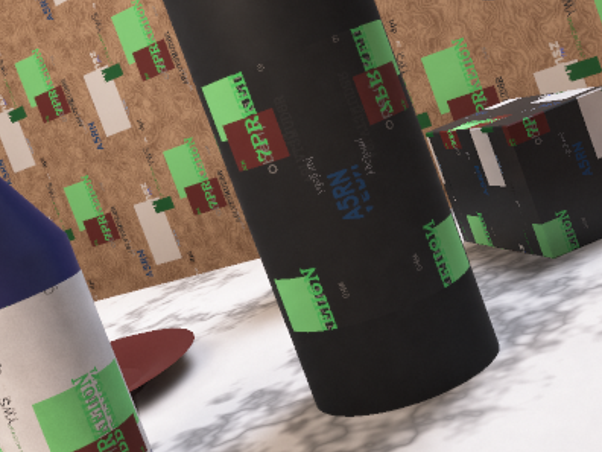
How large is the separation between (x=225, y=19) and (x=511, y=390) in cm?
18.7

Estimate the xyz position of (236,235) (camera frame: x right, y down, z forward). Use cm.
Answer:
(-7.6, 1.1, 115.7)

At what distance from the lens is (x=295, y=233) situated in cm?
41.5

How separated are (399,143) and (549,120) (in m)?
0.171

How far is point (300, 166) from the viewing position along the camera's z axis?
1.333 feet

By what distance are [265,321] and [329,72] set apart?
29.0cm

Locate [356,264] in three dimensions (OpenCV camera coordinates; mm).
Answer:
(23, 16, 411)

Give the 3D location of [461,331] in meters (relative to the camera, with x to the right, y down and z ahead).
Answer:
(0.067, 0.044, 0.426)

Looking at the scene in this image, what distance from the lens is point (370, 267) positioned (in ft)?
1.349

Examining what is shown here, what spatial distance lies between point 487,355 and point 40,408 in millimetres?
190

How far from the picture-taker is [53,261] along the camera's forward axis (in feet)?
1.309

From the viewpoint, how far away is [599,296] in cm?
47.3

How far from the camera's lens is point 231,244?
116.3 cm

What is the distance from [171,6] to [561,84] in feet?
1.985

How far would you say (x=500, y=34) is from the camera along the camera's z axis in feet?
3.131

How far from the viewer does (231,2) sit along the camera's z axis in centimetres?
39.7

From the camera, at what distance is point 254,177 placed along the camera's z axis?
0.418m
